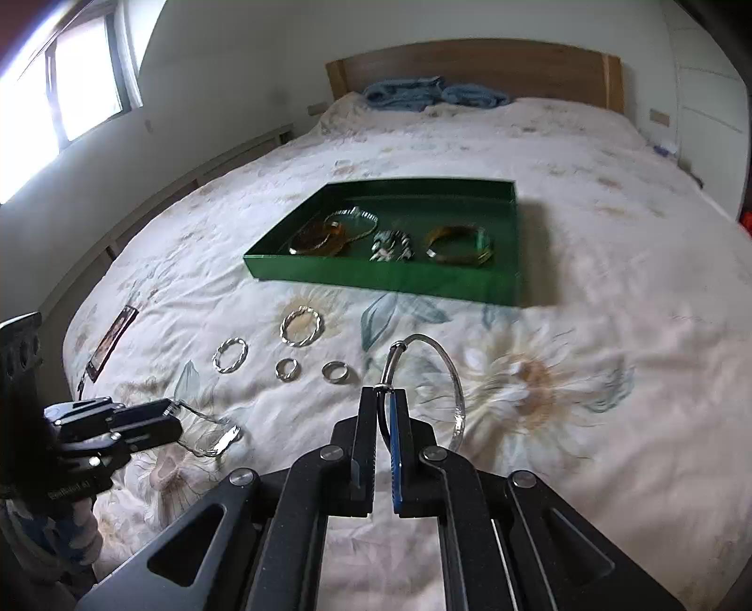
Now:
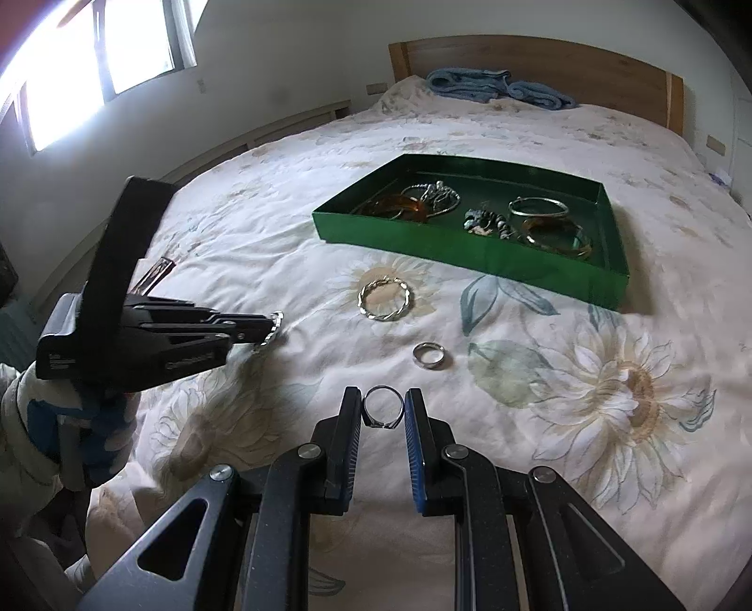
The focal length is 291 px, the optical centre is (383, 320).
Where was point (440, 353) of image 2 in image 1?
[344, 369]
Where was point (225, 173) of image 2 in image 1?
[176, 216]
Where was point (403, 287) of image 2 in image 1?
[315, 315]
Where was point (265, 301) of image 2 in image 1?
[210, 337]
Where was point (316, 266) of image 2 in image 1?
[249, 304]
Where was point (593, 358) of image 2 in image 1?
[481, 357]
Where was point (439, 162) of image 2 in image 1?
[360, 187]
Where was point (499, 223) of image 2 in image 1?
[404, 241]
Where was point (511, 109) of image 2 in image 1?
[446, 114]
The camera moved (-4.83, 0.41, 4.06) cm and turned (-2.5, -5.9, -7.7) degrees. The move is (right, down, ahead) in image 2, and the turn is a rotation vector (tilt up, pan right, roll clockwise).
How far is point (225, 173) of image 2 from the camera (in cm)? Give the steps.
Same point in image 1: (176, 216)
Lens distortion: too large to triangulate
Estimated depth ≈ 68.5 cm
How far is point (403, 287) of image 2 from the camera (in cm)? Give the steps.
Same point in image 1: (315, 315)
Lens distortion: small
Without the rotation = (315, 315) rotated by (2.5, 5.9, 7.7) degrees = (348, 296)
Disparity in x = 348 − 403 = -55 px
Pixels from centre = 348 − 383 = -35 px
Depth = (focal length × move right − pixels from centre × move ahead) / disparity = (291 × (-4.83) − (-35) × 4.06) / (-55) = (-1405.53 − (-142.1)) / (-55) = -1263.43 / (-55) = 23.0 cm
